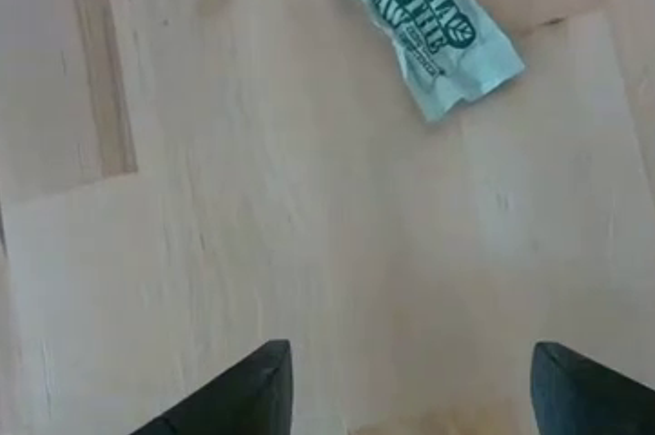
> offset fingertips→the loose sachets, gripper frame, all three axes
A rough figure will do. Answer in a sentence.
The fingertips need to go 0.01 metres right, 0.06 metres up and 0.06 metres forward.
